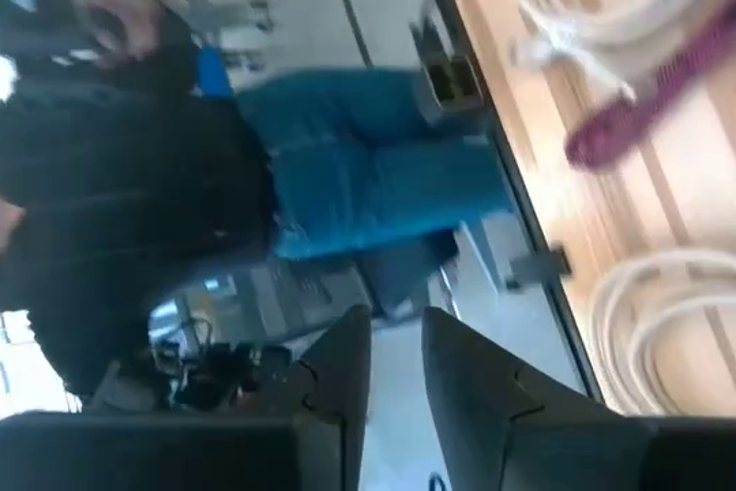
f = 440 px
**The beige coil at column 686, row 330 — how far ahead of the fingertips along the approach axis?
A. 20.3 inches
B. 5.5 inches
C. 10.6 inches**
B

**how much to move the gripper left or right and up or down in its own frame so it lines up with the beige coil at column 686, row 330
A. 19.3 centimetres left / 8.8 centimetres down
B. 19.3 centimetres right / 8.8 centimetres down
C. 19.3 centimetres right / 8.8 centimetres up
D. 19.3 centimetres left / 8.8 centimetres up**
B

